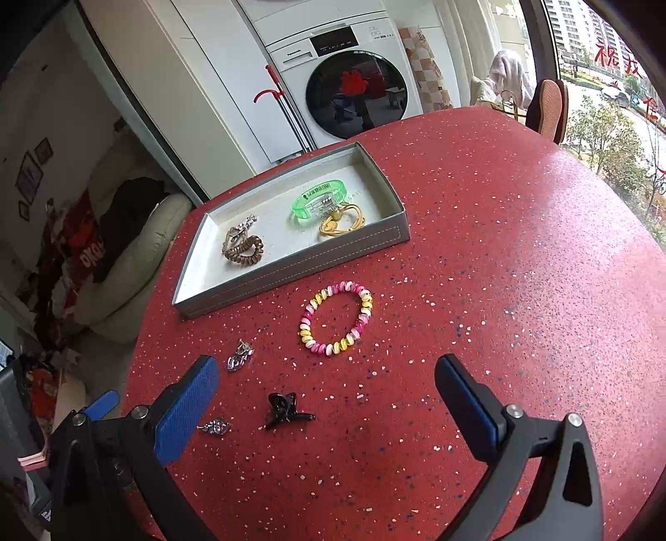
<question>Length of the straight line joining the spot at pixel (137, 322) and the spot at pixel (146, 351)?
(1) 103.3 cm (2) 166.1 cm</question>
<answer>1</answer>
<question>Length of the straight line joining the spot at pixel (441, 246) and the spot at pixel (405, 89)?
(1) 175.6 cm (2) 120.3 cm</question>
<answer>2</answer>
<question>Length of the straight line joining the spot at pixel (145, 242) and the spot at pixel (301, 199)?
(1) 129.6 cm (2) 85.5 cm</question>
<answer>2</answer>
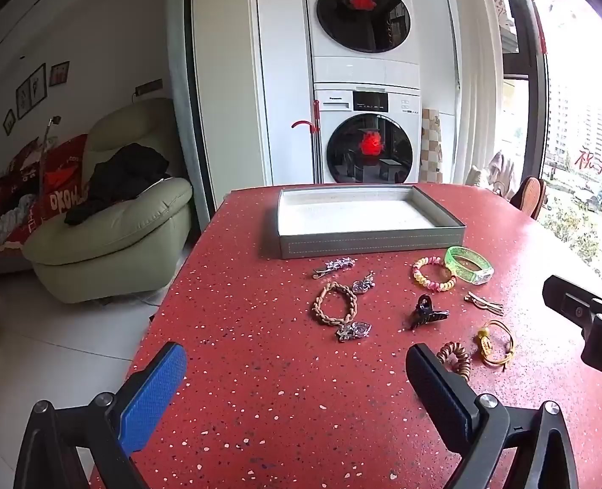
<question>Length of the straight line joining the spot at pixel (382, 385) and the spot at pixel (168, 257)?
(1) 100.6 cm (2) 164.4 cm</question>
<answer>1</answer>
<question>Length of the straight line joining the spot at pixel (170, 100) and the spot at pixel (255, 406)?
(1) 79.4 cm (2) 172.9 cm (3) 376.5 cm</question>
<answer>2</answer>
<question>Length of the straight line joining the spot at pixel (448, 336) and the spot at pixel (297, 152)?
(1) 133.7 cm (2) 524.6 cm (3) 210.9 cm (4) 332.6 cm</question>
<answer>1</answer>
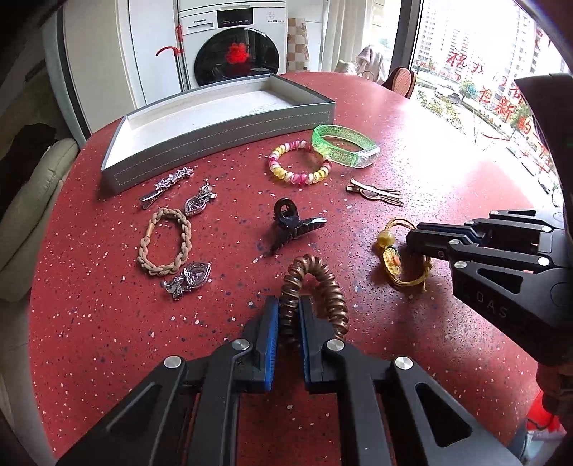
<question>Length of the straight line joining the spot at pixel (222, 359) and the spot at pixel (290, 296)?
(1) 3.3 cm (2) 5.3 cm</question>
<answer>2</answer>
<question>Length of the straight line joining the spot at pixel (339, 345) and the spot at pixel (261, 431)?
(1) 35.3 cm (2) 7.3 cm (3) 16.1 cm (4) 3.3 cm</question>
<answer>2</answer>
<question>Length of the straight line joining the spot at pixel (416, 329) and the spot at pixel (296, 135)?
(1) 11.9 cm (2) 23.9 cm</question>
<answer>2</answer>
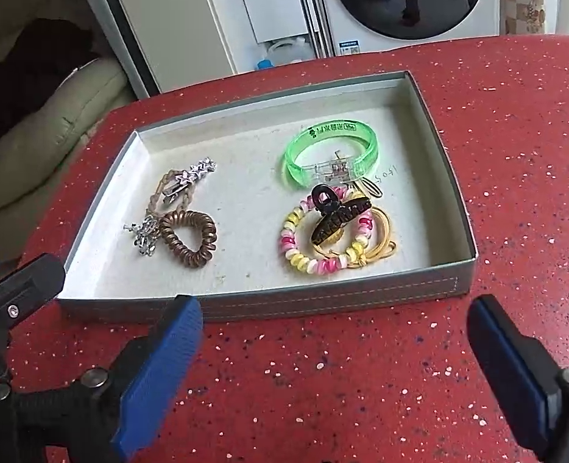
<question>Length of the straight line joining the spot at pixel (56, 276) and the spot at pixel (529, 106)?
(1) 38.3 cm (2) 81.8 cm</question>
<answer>1</answer>
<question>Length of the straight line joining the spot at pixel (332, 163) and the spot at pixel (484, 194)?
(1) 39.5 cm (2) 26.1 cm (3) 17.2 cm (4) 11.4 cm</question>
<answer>4</answer>
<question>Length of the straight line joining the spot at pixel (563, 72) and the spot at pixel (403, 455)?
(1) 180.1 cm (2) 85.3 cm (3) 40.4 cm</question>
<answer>3</answer>
